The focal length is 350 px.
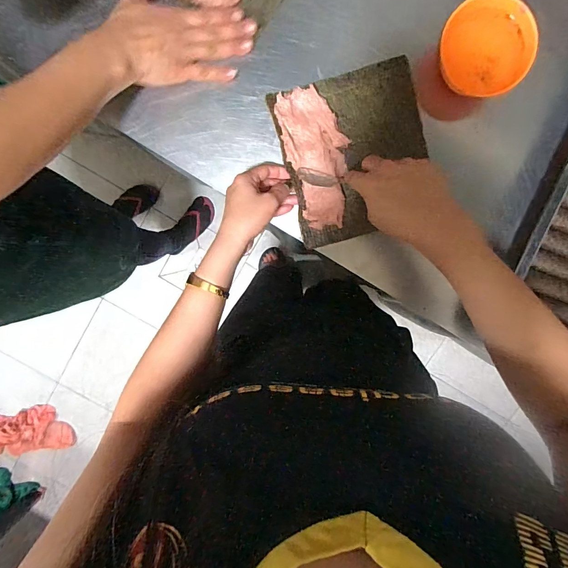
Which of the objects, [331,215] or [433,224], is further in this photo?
[331,215]

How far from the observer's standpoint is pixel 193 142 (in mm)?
464

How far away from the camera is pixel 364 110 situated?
45.3cm

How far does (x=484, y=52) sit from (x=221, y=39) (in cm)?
31.5

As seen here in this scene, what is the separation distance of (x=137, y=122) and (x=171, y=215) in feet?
3.025

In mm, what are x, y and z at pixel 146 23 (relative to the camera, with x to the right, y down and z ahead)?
(-155, -293, 401)

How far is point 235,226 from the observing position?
15.31 inches

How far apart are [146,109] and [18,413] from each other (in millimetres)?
1464

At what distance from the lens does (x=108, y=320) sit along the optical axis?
1.358 metres

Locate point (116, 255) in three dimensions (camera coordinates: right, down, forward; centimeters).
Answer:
(-36.0, -6.0, 76.0)

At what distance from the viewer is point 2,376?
4.482ft

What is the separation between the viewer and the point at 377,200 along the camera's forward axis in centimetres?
35.8

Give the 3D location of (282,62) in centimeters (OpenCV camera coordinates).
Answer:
(-0.1, -27.9, 44.5)

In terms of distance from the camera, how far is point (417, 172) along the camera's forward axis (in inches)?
13.14

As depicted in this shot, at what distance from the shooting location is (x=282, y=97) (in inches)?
17.50

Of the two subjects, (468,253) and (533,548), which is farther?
(468,253)

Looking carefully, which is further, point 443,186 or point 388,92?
point 388,92

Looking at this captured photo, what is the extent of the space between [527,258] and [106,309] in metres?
1.335

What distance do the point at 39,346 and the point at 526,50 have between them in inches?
62.87

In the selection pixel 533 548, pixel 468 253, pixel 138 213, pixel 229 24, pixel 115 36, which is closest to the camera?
pixel 533 548

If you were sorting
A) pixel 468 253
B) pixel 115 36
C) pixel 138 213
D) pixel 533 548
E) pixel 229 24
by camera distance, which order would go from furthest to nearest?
1. pixel 138 213
2. pixel 229 24
3. pixel 115 36
4. pixel 468 253
5. pixel 533 548

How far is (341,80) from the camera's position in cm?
45.1
